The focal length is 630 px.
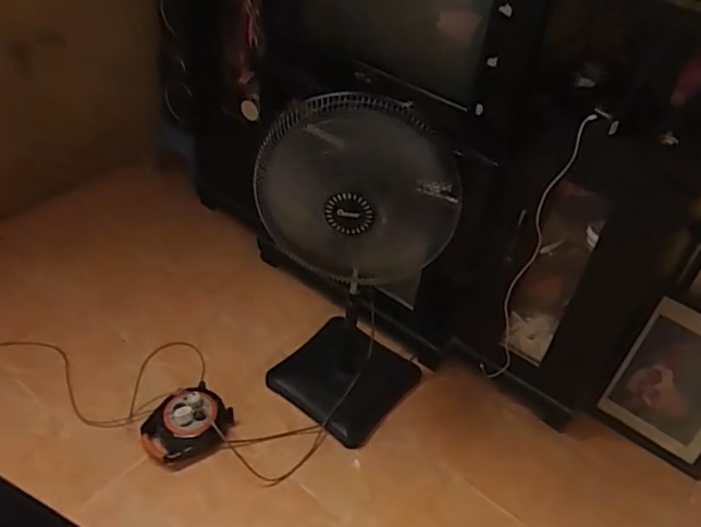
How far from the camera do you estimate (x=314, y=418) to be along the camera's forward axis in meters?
1.78

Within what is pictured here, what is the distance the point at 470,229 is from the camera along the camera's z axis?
5.493ft

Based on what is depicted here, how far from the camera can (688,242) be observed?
171.9 centimetres

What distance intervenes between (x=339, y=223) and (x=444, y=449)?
0.86 m

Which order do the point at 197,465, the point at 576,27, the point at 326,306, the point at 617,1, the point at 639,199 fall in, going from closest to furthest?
the point at 617,1
the point at 576,27
the point at 639,199
the point at 197,465
the point at 326,306

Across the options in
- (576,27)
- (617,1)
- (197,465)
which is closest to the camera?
(617,1)

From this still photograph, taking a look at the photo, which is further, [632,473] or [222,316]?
[222,316]

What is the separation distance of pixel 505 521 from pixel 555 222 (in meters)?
0.79

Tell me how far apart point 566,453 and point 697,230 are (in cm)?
70.3

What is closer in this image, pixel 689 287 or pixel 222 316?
pixel 689 287

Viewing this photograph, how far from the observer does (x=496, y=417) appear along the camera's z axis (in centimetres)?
185.0

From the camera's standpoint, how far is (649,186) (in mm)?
1432

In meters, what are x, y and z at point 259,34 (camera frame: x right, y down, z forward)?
(-0.246, -0.620, 1.714)

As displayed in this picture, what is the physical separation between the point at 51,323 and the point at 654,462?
1868 mm

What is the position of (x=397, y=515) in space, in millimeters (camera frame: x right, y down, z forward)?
(124, 658, 1655)

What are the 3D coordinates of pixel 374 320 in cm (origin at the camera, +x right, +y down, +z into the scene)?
(7.6, 17.7, 196.4)

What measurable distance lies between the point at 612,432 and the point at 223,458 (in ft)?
3.59

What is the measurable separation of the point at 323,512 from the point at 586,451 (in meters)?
0.75

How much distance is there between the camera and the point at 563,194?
4.880 ft

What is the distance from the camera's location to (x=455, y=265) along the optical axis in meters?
1.75

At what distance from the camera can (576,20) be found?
1294 millimetres

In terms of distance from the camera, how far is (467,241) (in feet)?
5.53

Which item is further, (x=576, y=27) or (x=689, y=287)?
(x=689, y=287)
